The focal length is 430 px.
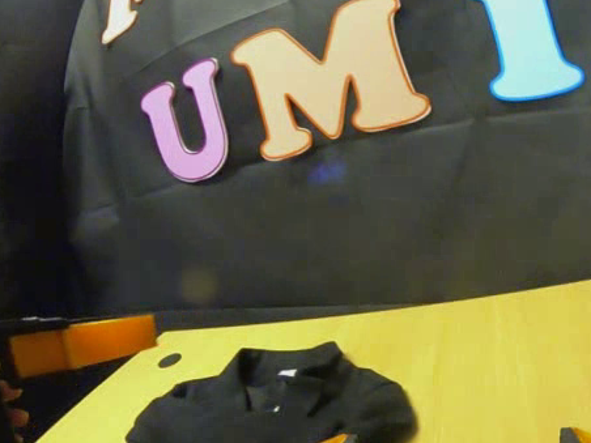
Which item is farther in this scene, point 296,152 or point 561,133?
point 296,152

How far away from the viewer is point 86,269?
1.420 metres

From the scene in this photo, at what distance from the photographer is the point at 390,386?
0.467 metres

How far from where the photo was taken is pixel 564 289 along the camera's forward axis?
579 millimetres

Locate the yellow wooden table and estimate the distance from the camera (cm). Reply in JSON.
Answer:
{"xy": [531, 393], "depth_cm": 37.1}

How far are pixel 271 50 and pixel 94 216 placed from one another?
840 millimetres

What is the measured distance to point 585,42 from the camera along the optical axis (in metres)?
0.570

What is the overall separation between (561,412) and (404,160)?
1.952ft

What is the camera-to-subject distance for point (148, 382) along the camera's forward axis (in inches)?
29.10

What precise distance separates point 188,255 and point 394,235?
1.904 ft

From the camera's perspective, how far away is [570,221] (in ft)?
2.116

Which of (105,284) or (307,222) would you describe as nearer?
(307,222)

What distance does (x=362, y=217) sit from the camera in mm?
873

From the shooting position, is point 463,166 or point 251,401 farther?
point 463,166

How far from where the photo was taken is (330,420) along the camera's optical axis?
1.437ft

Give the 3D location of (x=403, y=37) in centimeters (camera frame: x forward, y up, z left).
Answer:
(74.3, 40.5, -17.1)

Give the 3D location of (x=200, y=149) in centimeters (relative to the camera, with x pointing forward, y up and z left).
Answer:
(105.7, 20.5, 24.5)

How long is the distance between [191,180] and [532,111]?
80.2 cm
